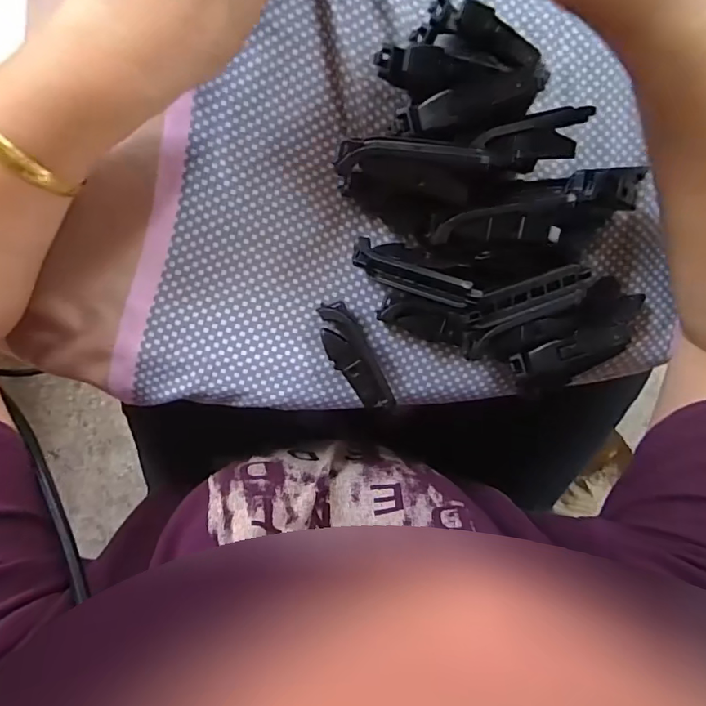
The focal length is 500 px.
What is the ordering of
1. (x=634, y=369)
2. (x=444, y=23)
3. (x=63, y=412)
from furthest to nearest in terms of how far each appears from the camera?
(x=63, y=412)
(x=634, y=369)
(x=444, y=23)

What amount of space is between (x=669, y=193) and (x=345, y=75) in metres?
0.179

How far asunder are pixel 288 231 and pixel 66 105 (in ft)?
0.384

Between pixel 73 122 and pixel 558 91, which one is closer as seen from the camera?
pixel 73 122

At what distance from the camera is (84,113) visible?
8.03 inches

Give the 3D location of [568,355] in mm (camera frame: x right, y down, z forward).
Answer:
(116, 2, 271)

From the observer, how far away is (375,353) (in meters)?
0.298

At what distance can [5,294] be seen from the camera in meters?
0.248

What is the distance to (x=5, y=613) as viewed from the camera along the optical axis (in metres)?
0.187

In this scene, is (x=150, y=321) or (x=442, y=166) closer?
(x=442, y=166)

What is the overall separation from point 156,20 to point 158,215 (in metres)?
0.098

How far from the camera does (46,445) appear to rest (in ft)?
3.520

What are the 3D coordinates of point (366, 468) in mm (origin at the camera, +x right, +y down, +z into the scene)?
(9, 81, 350)

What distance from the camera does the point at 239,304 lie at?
11.16 inches

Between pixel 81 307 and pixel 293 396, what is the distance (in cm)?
12.8

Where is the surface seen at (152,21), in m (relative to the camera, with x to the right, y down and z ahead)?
(-0.079, -0.131, 0.198)

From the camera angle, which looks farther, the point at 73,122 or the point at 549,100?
the point at 549,100

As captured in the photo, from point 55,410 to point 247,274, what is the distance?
98.6 centimetres

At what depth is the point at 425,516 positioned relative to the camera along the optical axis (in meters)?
0.300

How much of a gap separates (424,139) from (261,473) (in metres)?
0.218

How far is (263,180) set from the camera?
0.278 m

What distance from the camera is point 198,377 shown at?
0.289m

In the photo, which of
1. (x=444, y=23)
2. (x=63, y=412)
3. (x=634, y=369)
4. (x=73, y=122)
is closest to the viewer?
(x=73, y=122)
